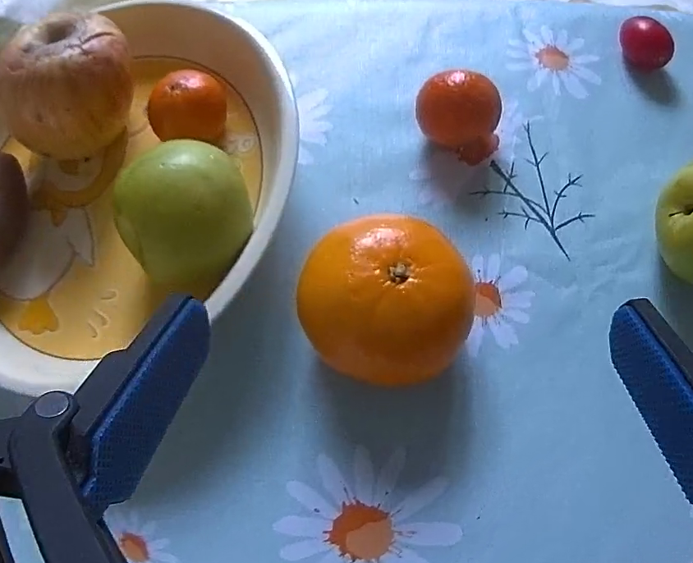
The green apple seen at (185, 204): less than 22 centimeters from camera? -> Yes
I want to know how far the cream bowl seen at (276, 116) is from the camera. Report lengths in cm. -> 19.7 centimeters
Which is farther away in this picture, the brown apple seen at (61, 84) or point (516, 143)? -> Point (516, 143)
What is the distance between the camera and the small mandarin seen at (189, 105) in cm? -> 19.8 centimeters
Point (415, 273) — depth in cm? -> 15.2 centimeters
